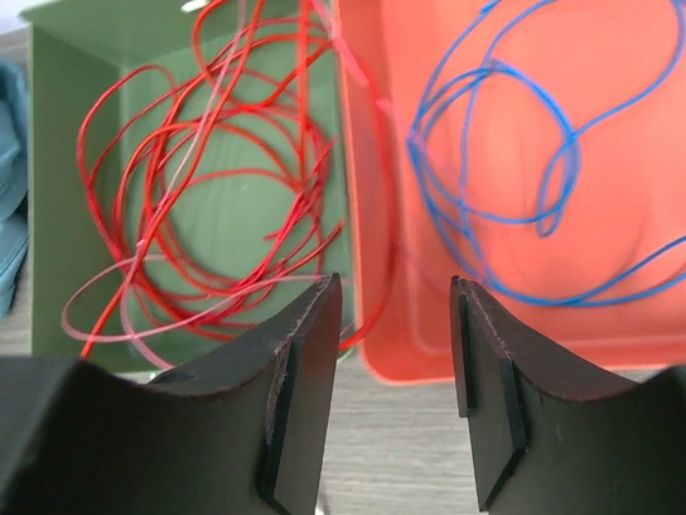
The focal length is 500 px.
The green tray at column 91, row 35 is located 26 cm from the end effector's fingertips.
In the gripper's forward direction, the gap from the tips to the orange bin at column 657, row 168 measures 8 cm.
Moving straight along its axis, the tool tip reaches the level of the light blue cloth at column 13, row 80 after 22 cm.
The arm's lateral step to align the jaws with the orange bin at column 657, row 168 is 11 cm right.
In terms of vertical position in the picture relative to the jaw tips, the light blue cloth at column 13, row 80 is further up.
